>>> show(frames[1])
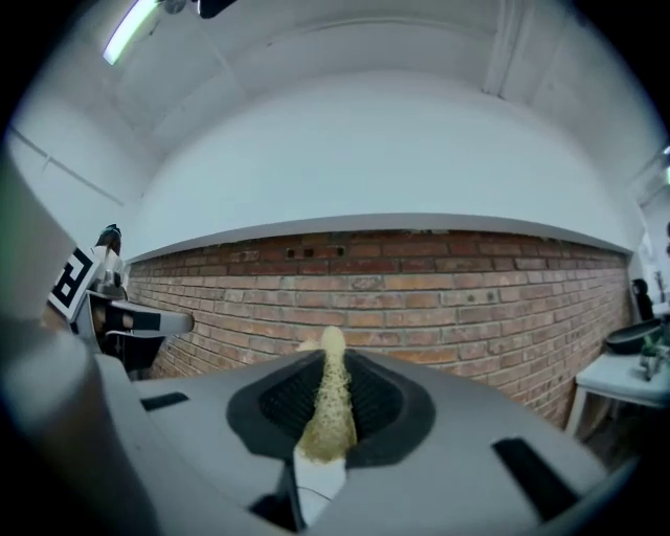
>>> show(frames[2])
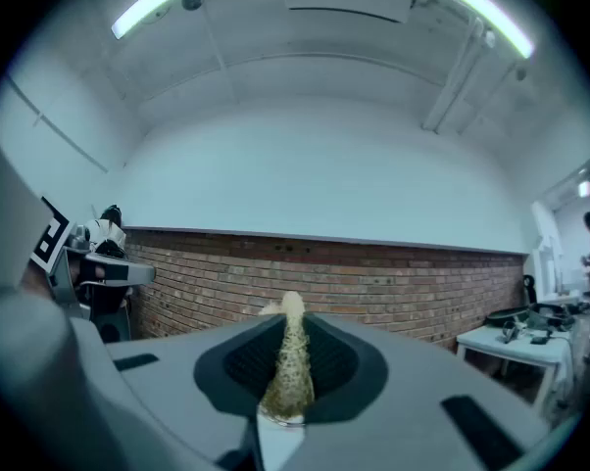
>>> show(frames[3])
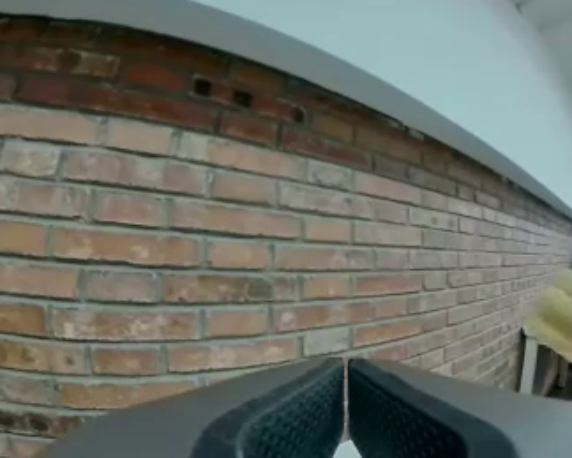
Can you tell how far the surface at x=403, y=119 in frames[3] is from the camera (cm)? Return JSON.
{"answer_cm": 57.6}

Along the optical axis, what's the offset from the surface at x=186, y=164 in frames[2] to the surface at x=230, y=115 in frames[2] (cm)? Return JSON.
{"answer_cm": 18.0}

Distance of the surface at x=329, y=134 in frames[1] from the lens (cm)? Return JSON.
{"answer_cm": 55.9}

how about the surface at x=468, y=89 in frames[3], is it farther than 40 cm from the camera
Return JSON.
{"answer": true}

